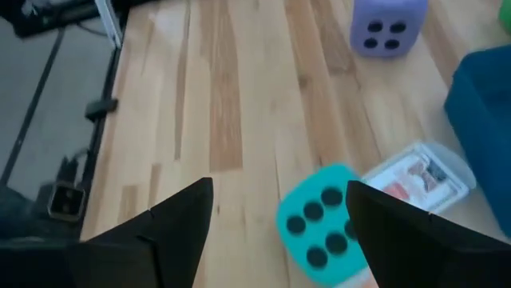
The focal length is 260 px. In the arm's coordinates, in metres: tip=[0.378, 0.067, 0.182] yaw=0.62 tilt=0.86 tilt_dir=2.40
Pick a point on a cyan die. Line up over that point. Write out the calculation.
Cyan die: pixel (324, 224)
Where the gripper would land: (301, 232)
Error right in the picture ≈ 0.018 m
Error up in the picture ≈ 0.004 m
Picture right, in the arm's axes = (cos(yaw), sin(yaw)) = (cos(0.62), sin(0.62)) = (0.814, 0.581)
Picture up, in the arm's axes = (-sin(yaw), cos(yaw)) = (-0.581, 0.814)
Move = error right × picture right + error up × picture up = 0.018 × (0.814, 0.581) + 0.004 × (-0.581, 0.814) = (0.012, 0.014) m
Goal = tip + move = (0.378, 0.067) + (0.012, 0.014) = (0.390, 0.081) m
Distance to move = √(0.012² + 0.014²) = 0.018 m
Lined up before moving (within 0.02 m)? 0.018 < 0.02, so yes
